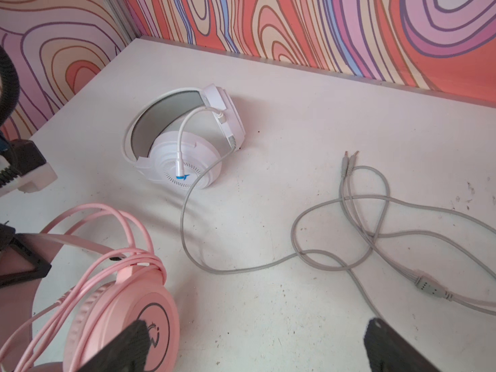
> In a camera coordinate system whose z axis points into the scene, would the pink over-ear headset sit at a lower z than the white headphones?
yes
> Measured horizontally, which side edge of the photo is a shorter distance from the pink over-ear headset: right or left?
left
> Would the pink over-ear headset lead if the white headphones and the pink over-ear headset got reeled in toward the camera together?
yes
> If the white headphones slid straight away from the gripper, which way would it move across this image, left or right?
left
